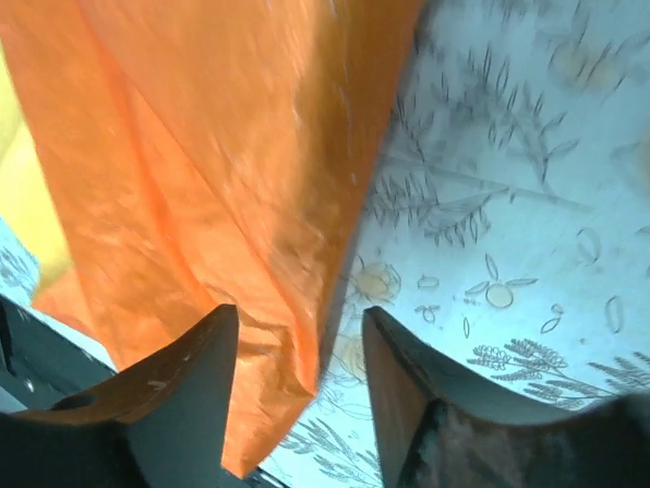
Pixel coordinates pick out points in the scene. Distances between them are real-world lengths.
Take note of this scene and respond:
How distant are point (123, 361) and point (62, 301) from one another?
0.066m

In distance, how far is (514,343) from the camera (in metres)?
0.173

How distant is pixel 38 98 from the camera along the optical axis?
0.215m

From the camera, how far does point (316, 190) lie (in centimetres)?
15.1

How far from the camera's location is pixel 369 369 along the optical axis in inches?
5.41

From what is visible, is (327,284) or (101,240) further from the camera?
(101,240)

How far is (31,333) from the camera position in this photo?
363mm

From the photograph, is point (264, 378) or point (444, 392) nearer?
point (444, 392)

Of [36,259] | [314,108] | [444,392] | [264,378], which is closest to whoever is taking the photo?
[444,392]

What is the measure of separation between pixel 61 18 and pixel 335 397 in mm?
216

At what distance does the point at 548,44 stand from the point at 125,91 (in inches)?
6.58

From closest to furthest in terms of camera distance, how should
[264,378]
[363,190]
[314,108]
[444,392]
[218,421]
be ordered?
[444,392] < [218,421] < [314,108] < [363,190] < [264,378]

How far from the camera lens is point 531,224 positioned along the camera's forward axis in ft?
0.512

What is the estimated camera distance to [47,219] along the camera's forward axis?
28.1 centimetres

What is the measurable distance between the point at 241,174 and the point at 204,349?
77 mm

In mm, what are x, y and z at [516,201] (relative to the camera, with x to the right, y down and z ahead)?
(62, -14, 156)

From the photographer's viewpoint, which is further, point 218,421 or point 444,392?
point 218,421

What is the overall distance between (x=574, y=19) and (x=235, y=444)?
0.726 ft

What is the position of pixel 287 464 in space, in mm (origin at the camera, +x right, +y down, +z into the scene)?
(-21, 124, 261)

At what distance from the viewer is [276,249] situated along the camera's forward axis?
170 millimetres

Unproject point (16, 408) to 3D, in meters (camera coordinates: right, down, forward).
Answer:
(-0.296, 0.158, 0.430)

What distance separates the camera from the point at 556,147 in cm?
14.5

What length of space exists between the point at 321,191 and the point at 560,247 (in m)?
0.079
